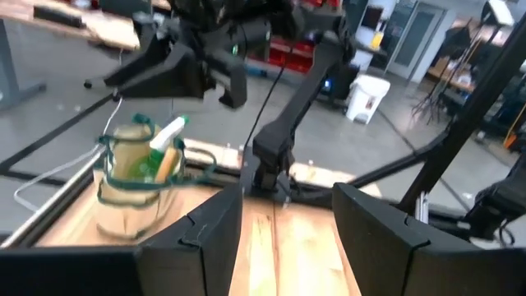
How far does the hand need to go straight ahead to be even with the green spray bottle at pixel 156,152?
about 35.1 cm
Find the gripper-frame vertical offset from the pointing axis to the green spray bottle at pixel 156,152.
11.1 cm down
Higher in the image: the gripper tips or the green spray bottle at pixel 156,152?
the green spray bottle at pixel 156,152
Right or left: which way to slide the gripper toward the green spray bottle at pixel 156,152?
left
